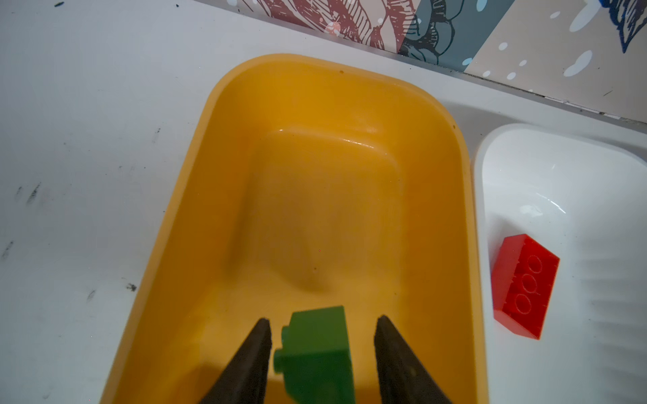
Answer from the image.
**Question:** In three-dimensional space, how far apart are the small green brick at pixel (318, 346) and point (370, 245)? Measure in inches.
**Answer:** It's about 4.1 in.

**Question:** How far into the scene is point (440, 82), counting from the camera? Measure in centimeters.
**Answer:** Point (440, 82) sits about 25.3 cm away.

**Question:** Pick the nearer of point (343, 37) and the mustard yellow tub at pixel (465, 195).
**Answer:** The mustard yellow tub at pixel (465, 195) sits closer.

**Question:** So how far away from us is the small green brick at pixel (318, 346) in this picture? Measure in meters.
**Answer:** Roughly 0.089 m from the viewpoint.

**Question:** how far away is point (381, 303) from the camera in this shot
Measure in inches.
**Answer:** The depth is 6.8 in.

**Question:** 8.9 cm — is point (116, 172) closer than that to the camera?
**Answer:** nope

